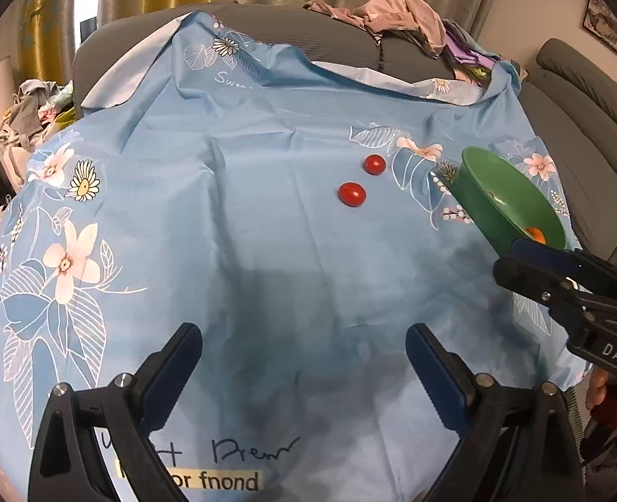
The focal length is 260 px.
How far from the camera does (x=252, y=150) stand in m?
0.295

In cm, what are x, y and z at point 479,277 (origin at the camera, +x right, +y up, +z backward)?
(17.7, -2.7, -22.5)

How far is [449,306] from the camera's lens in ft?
0.671

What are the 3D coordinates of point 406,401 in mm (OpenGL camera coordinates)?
(68, -104, -149)

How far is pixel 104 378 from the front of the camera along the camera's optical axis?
125mm

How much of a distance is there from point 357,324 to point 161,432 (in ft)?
0.547

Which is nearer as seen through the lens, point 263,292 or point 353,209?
point 263,292

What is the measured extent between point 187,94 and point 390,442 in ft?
1.783

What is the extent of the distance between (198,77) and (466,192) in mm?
503

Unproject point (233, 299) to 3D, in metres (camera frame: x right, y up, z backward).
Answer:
(-0.050, -0.032, -0.166)

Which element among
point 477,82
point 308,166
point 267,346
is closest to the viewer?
point 267,346

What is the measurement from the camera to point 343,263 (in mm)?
232

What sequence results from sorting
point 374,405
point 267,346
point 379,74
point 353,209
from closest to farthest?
point 374,405, point 267,346, point 353,209, point 379,74

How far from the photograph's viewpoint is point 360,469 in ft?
0.389

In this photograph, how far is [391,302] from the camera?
21.4 centimetres

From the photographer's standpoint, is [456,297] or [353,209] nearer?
[456,297]

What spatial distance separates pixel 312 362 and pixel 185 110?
414mm

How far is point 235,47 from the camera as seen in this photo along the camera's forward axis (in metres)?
0.383

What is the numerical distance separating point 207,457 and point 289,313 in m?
0.123

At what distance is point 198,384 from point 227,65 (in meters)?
0.564

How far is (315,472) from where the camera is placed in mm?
111

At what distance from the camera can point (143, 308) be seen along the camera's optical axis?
0.167 metres

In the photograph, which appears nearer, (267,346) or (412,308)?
(267,346)
